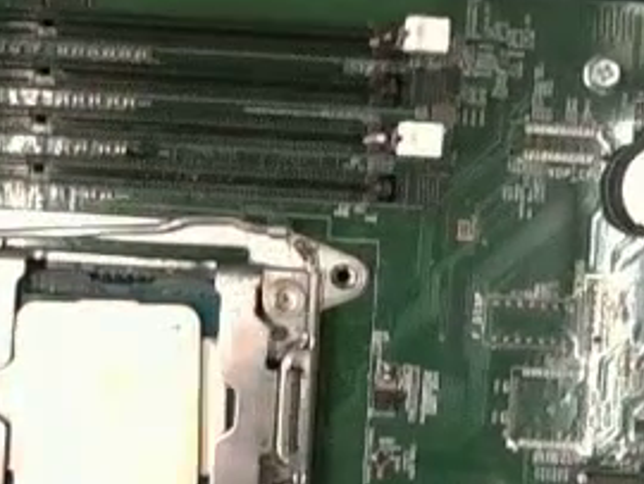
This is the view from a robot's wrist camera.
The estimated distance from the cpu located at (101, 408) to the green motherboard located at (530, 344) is 9.3 centimetres.
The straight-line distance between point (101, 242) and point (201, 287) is 2.4 centimetres.
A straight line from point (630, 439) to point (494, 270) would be 4.8 centimetres long.
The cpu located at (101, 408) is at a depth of 19.6 centimetres.
